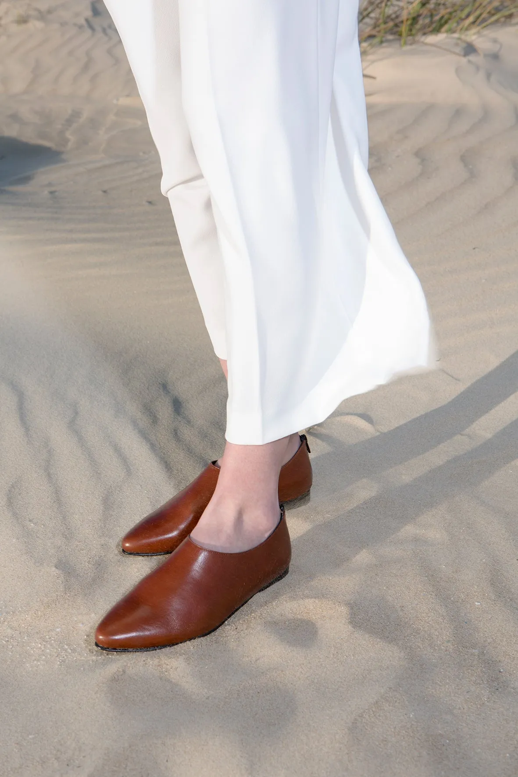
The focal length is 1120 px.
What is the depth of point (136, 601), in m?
1.18
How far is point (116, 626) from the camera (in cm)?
116.1
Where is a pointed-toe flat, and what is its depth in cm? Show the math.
Location: (194, 593)
Edges: (95, 643), (290, 544)
Span in the image = sqrt((290 - 95)^2 + (643 - 544)^2) = 219 px
Real span: about 23.0 cm
Depth = focal length * real span / span in the image = 1120 * 23.0 / 219 = 117.6 cm
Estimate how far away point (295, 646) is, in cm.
116.0
